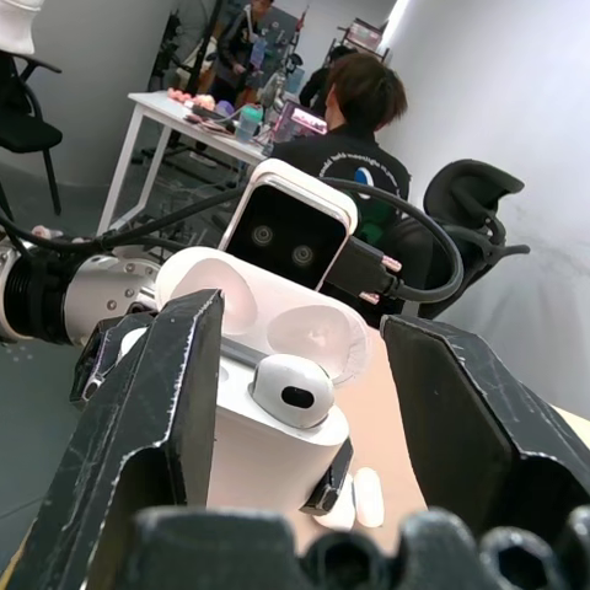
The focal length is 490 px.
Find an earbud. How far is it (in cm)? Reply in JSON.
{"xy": [293, 387], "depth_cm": 11.2}
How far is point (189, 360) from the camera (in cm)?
6.7
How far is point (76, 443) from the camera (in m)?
0.06
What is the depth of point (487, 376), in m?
0.07
